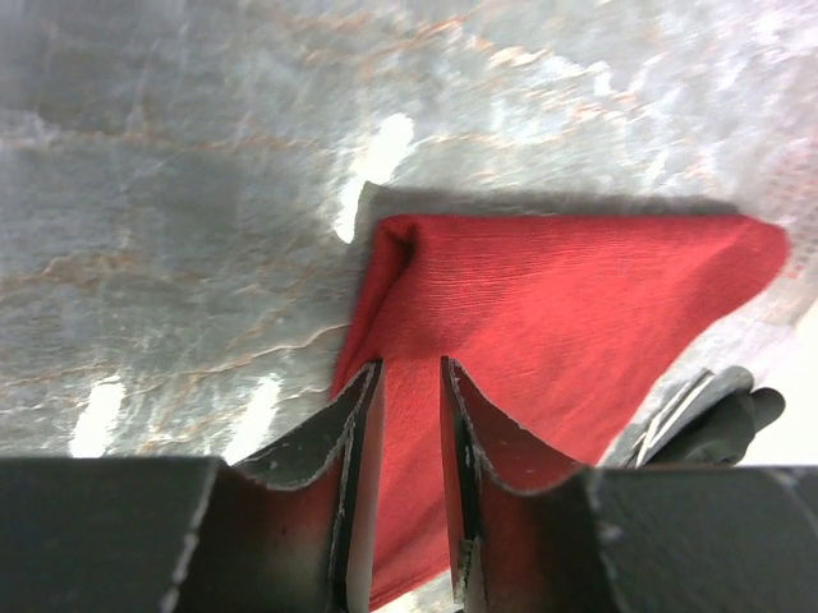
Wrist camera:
Along the line the hand is pointing, how far ahead of the fingertips does the cloth seen at (566, 313) lie? Answer in a sentence. The approach-axis offset between the TCP and the cloth seen at (566, 313) is 49mm.
How much do the fingers need to go left or right to get in line with the cloth seen at (566, 313)? Answer in a sentence. With respect to the gripper tips, the lateral displacement of the cloth seen at (566, 313) is 64mm right.
